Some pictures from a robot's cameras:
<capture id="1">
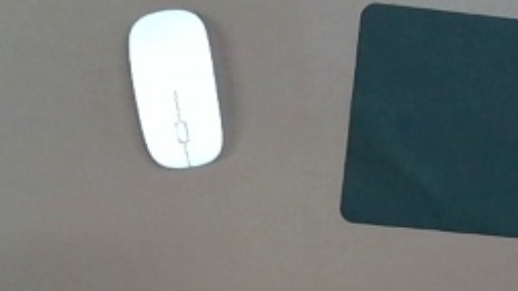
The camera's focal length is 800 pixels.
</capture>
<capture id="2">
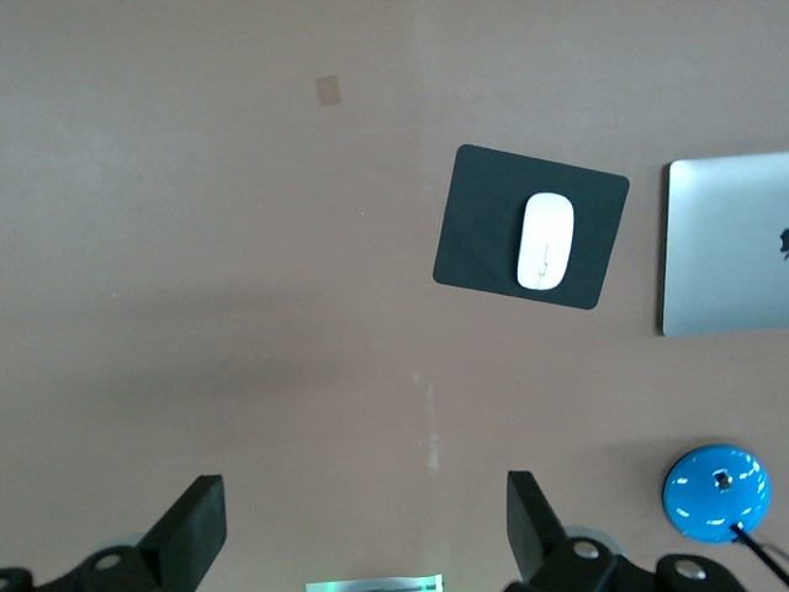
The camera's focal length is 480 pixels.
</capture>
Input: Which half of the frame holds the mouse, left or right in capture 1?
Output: left
